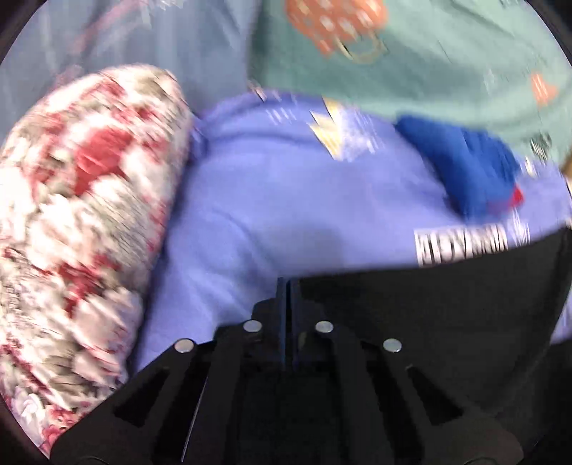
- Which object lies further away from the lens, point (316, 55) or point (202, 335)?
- point (316, 55)
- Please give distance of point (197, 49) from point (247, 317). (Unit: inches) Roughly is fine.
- 14 inches
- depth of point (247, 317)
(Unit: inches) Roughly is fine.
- 7 inches
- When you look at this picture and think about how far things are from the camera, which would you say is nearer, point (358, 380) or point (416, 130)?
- point (358, 380)
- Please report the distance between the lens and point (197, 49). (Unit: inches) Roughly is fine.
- 9 inches
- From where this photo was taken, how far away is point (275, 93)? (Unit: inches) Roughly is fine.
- 11 inches
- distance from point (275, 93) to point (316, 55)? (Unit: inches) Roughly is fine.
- 5 inches
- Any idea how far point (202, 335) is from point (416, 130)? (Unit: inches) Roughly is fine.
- 15 inches
